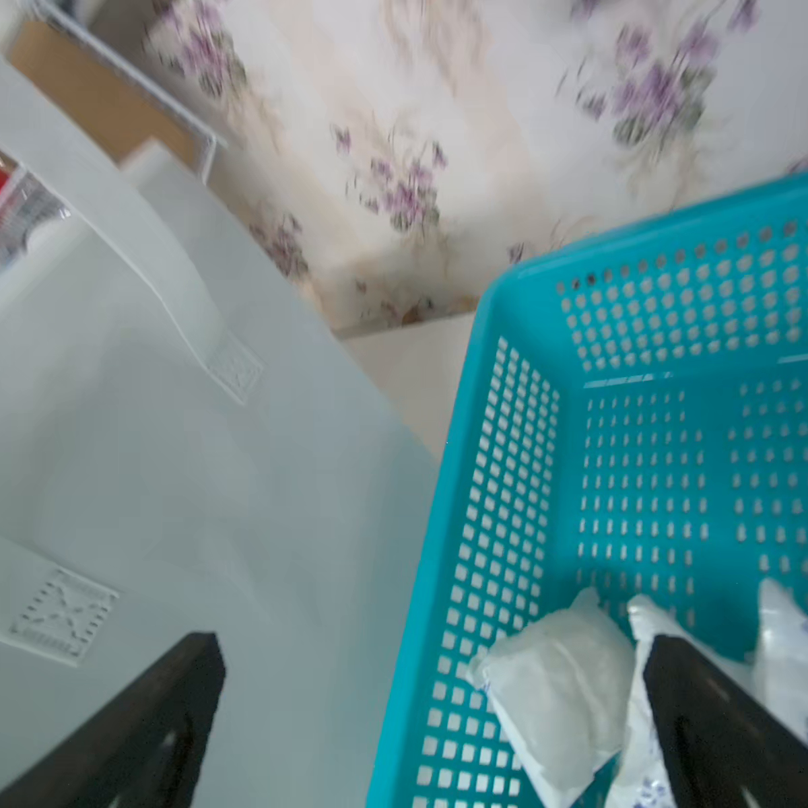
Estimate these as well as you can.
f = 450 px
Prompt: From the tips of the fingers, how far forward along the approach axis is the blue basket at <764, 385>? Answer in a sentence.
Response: In the pointing direction, the distance still to close between the jaws and the blue basket at <764, 385> is 20.7 centimetres.

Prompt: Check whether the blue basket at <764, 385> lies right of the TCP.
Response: yes

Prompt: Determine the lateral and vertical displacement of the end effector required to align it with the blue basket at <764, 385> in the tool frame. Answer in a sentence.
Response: To center the blue basket at <764, 385> on the tool axis, the gripper moves 21.8 centimetres right and 3.5 centimetres down.

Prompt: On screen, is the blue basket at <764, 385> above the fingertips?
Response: Yes.

